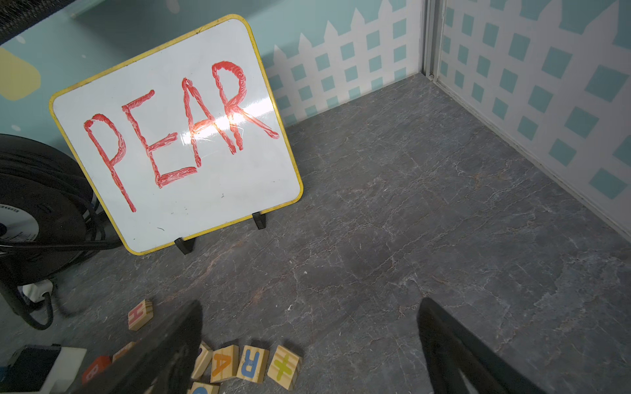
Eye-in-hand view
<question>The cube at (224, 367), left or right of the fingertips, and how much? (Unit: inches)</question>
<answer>left 4.2 inches</answer>
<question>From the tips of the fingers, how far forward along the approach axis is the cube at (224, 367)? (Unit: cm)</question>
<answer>8.8 centimeters</answer>
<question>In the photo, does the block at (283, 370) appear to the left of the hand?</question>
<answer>yes</answer>
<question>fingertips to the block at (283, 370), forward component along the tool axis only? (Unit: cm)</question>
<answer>7.5 centimeters</answer>
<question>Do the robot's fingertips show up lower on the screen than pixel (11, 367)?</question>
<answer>no</answer>
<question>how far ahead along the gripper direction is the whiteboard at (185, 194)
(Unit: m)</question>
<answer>0.278 meters</answer>
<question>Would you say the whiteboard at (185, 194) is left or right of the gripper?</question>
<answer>left</answer>
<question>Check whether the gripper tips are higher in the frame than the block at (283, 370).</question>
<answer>yes</answer>
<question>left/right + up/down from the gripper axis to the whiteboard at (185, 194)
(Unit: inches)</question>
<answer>left 8.7 inches / down 3.5 inches</answer>
